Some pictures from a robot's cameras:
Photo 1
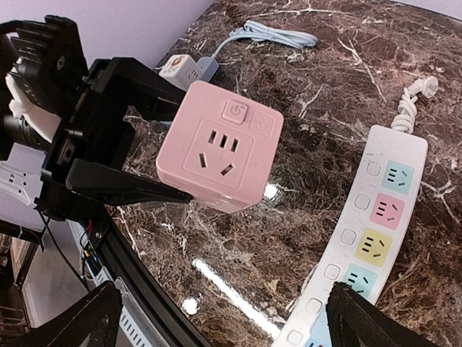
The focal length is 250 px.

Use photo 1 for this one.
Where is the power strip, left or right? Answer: Right.
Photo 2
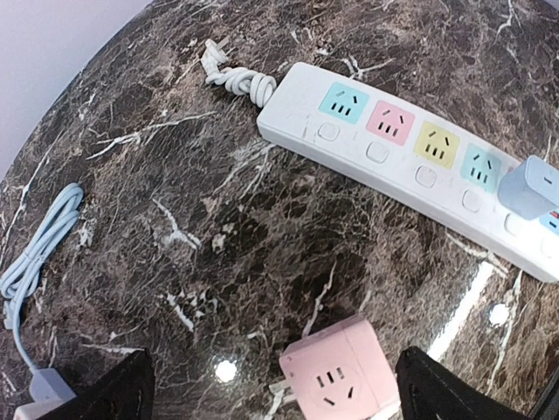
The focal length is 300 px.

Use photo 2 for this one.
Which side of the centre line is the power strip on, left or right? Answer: Right.
